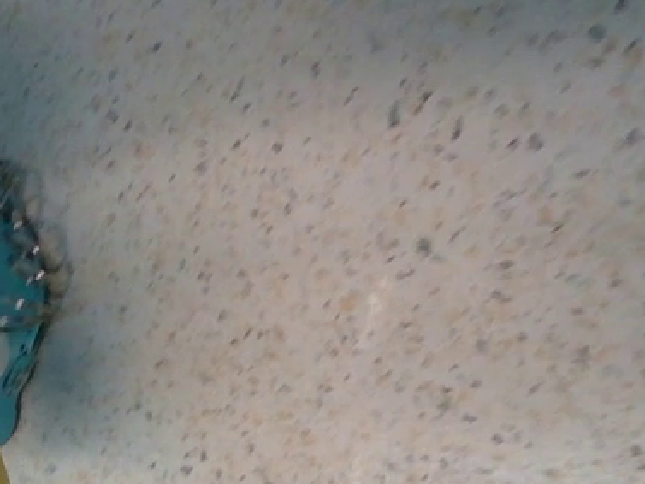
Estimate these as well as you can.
camera proximity the spot at pixel (x=481, y=199) vs the spot at pixel (x=124, y=271) = The spot at pixel (x=481, y=199)
camera proximity the spot at pixel (x=65, y=375) vs the spot at pixel (x=351, y=70) = The spot at pixel (x=351, y=70)
camera proximity the spot at pixel (x=541, y=363) vs the spot at pixel (x=177, y=144) = The spot at pixel (x=541, y=363)
lens-to-spot at pixel (x=103, y=163) distance = 8.5 inches
